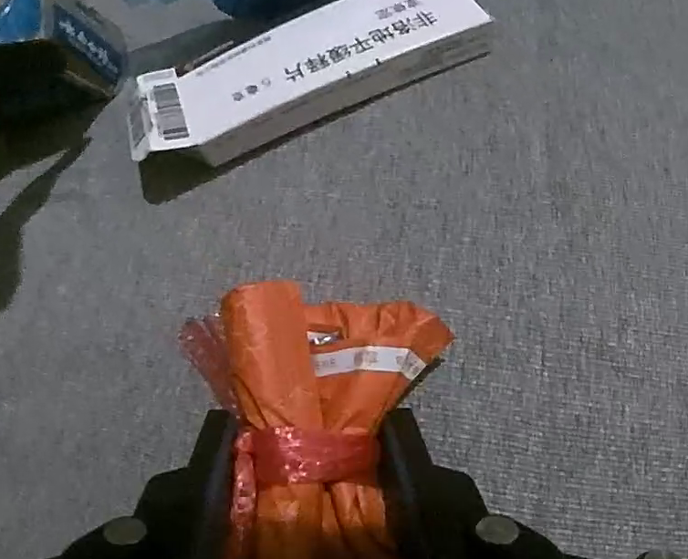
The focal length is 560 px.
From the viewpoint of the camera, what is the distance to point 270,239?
0.158 m

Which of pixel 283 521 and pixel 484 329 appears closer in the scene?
pixel 283 521

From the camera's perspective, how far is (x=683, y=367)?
117 mm

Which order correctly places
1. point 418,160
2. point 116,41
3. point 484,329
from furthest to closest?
point 116,41
point 418,160
point 484,329

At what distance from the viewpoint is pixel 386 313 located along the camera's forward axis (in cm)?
12.3

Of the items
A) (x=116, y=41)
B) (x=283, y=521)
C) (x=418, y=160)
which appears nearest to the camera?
(x=283, y=521)

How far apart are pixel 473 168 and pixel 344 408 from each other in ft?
0.261

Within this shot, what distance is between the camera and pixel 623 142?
0.146 metres

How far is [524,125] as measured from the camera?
156 millimetres

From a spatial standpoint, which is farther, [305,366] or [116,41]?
[116,41]

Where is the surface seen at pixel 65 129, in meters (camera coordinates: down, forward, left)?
(-0.062, 0.206, 0.114)

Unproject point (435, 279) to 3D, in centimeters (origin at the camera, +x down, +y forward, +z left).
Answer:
(0.0, 14.2, -2.3)

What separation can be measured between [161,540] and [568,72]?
0.552 feet

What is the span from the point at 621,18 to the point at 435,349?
14.1cm

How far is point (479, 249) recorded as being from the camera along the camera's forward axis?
5.62 inches

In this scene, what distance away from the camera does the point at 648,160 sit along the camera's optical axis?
142mm

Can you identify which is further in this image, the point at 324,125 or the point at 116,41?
the point at 116,41

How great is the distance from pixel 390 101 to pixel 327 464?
0.115 meters

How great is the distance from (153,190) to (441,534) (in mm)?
143

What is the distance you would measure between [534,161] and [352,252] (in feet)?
0.189

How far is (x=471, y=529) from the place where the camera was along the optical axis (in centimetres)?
8.2

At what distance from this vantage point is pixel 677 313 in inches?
4.83

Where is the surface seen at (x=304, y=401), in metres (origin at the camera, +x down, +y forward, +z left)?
(0.024, 0.110, 0.008)
